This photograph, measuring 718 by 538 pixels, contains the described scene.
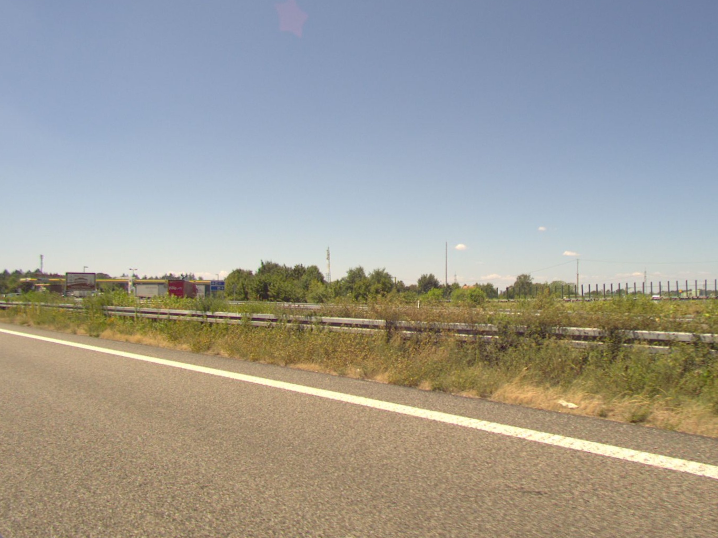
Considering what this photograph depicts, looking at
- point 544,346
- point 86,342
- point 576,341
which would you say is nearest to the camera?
point 576,341

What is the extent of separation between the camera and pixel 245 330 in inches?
538

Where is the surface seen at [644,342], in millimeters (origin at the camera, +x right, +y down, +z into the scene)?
(3813, 957, 6674)

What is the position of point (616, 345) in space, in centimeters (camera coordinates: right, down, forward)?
(360, 104, 702)

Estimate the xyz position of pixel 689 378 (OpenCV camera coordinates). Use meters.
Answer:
(4.01, 1.29, 6.02)

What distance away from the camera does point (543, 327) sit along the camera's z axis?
309 inches

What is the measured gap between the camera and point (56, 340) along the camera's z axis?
644 inches

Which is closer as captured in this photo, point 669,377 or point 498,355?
point 669,377

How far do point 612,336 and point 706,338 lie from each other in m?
1.17

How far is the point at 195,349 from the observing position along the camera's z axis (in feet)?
41.6

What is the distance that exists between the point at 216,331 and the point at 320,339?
4.64m

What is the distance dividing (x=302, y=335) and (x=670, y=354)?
7.74m

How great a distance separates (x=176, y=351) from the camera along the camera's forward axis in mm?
12746

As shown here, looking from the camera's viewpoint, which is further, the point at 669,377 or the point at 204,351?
the point at 204,351

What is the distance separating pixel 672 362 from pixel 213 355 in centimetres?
917

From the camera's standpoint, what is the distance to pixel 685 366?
5994mm

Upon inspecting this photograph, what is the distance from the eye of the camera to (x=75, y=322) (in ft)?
71.5

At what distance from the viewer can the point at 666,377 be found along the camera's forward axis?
609 cm

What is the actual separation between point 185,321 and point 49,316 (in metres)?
10.3

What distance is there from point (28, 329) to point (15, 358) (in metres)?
10.6

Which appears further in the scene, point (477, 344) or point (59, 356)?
point (59, 356)

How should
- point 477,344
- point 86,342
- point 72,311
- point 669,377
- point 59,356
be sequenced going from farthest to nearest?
point 72,311, point 86,342, point 59,356, point 477,344, point 669,377

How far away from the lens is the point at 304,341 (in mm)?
11882
